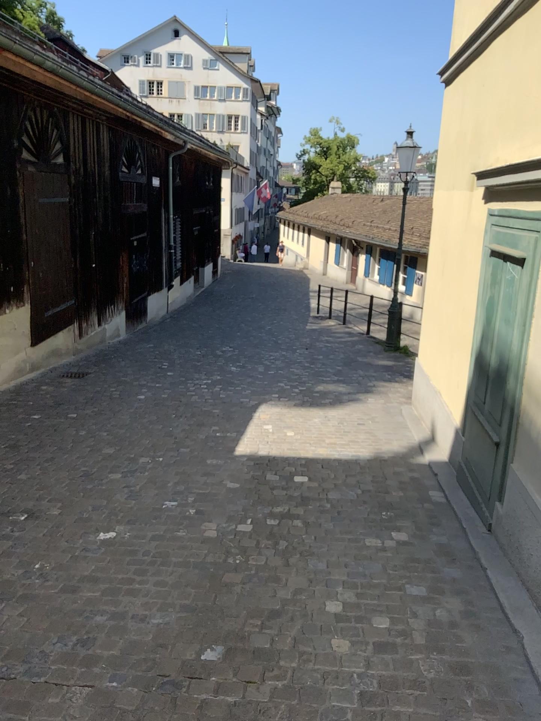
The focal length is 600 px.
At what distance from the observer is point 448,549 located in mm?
3369

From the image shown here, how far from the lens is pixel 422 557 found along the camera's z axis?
327cm

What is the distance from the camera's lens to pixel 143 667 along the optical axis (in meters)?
2.33

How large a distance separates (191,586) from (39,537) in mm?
1106

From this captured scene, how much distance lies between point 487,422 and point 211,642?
2152mm

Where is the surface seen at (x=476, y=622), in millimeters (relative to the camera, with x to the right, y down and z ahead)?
(907, 1171, 2672)

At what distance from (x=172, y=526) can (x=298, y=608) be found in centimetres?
116

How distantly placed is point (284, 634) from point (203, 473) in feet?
7.10

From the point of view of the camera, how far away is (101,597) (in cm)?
284

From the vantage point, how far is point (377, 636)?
2.55 metres

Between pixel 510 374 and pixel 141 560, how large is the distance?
7.38 feet

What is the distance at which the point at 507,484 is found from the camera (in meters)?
3.24

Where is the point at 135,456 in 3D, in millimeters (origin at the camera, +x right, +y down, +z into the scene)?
(-1121, 805, 4957)

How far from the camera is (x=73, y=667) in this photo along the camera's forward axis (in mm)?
2334

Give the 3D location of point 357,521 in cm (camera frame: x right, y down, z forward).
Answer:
(54, 102, 378)

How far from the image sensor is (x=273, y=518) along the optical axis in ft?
12.5

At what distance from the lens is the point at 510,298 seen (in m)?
3.48
